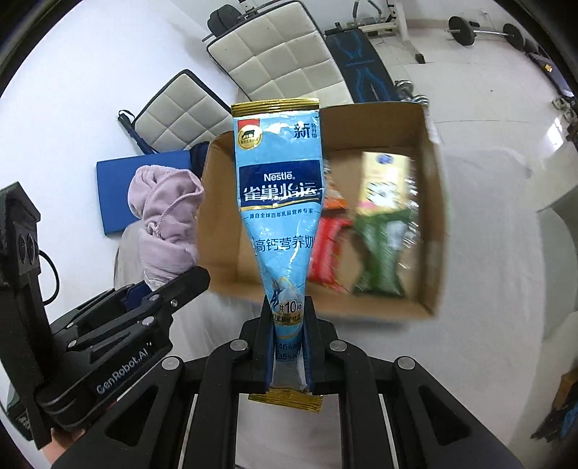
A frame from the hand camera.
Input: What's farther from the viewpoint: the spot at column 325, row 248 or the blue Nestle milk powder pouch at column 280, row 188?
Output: The spot at column 325, row 248 is the more distant one.
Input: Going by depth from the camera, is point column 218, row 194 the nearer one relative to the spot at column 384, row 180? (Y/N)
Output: N
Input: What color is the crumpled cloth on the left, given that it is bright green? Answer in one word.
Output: Pinkish
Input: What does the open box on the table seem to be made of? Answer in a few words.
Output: Brown cardboard
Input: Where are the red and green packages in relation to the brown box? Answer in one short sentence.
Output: They are inside the brown box.
